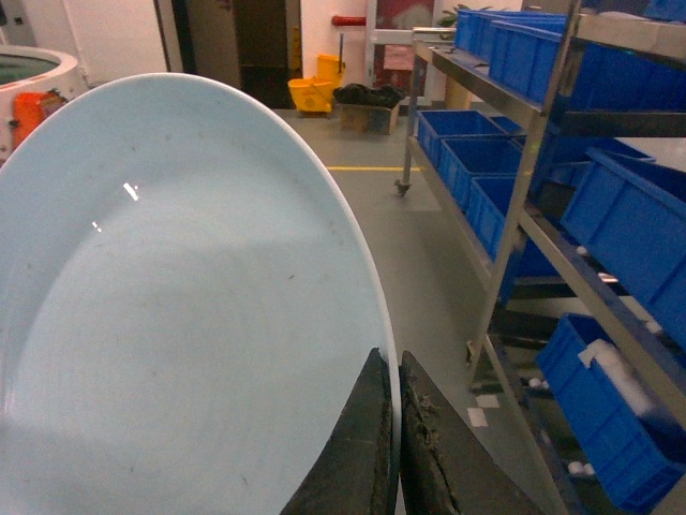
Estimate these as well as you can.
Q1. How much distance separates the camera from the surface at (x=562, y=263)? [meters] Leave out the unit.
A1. 0.884

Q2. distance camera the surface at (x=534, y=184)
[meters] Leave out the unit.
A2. 1.027

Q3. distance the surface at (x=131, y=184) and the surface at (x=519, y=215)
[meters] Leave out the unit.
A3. 1.048

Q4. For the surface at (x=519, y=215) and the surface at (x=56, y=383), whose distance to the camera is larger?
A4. surface at (x=519, y=215)

